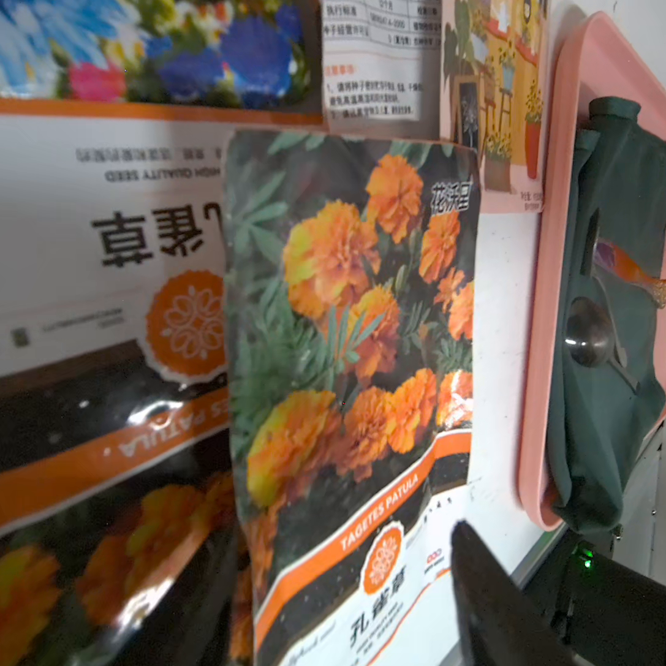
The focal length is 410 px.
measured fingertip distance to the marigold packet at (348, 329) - 1.9 inches.
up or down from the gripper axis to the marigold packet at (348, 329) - Up.
